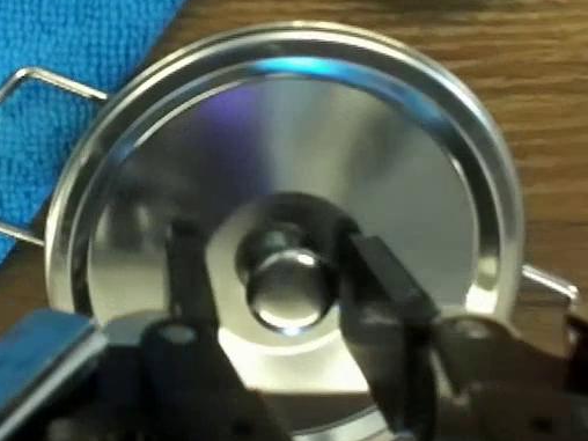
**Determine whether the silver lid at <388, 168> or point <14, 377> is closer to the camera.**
point <14, 377>

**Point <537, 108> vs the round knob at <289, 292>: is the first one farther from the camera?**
yes

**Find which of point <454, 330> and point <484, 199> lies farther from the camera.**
point <484, 199>

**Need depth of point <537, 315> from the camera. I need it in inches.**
9.1 inches

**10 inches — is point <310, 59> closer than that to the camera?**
yes

